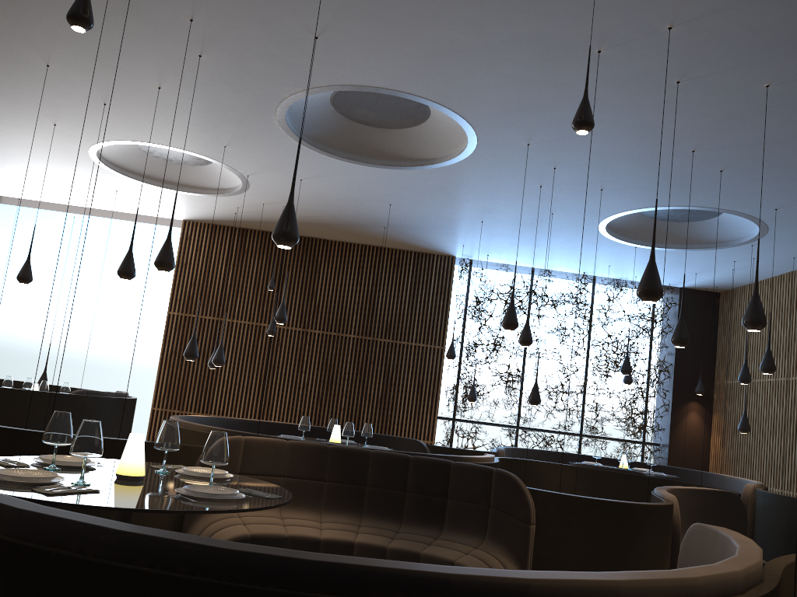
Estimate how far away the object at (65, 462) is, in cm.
379.6
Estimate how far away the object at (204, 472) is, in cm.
403.0
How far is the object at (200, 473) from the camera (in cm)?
402.9
